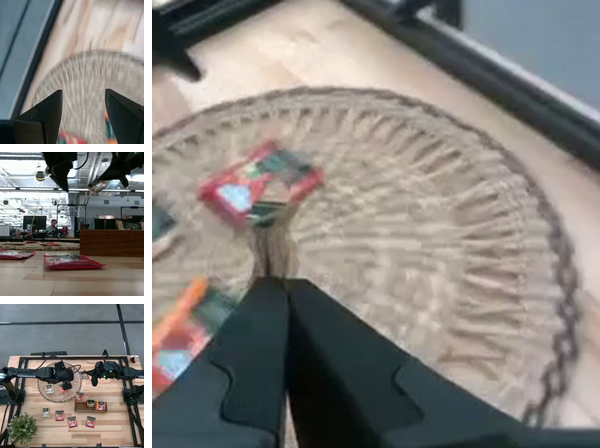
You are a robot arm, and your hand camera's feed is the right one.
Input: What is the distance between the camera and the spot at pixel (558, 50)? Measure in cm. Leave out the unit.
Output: 197
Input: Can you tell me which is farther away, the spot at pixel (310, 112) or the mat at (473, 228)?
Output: spot at pixel (310, 112)
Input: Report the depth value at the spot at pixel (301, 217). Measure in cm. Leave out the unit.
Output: 44
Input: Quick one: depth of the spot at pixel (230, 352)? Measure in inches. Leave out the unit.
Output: 3
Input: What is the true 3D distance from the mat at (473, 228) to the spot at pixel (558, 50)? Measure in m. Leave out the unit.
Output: 1.69
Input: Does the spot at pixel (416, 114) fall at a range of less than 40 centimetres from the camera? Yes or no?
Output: no
